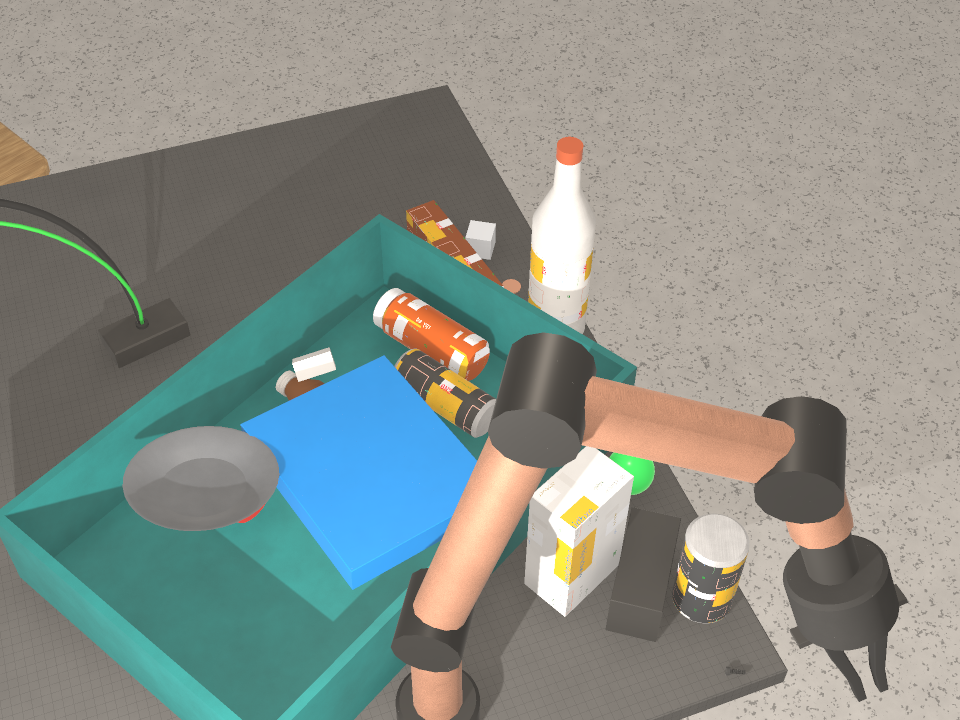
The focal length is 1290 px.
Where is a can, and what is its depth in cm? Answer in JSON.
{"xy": [447, 392], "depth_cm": 154.7}
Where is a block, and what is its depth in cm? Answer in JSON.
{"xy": [314, 364], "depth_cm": 155.3}
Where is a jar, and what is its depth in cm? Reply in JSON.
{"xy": [431, 333], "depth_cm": 160.0}
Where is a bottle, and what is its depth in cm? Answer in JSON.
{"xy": [563, 242], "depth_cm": 152.6}
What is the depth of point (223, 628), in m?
1.394
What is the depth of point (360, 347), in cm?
165.8
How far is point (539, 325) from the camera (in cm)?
154.7
